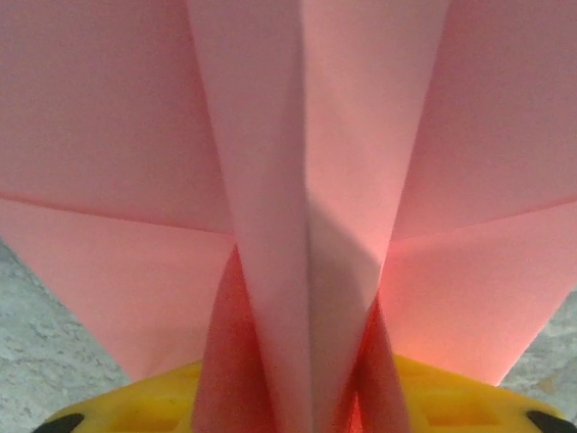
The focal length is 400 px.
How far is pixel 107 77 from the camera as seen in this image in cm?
7.1

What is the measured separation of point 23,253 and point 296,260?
2.43 inches

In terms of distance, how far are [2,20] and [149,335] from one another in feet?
0.217

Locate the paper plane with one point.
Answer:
(302,182)

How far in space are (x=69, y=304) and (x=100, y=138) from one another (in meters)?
0.039

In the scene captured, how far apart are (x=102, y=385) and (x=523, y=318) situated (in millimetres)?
99

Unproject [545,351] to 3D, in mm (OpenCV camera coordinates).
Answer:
(58, 31, 88)

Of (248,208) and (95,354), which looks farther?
(95,354)

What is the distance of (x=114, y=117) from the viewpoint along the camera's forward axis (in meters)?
0.074

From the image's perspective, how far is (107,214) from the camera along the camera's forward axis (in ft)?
0.262

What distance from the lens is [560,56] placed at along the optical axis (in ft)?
0.220

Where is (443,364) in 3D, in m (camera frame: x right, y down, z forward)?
(0.035, 0.033, 0.088)

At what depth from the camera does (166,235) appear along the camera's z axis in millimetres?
81

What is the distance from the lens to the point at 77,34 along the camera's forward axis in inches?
2.73

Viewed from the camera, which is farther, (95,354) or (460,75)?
(95,354)

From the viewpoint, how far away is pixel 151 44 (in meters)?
0.069

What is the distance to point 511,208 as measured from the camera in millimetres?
77
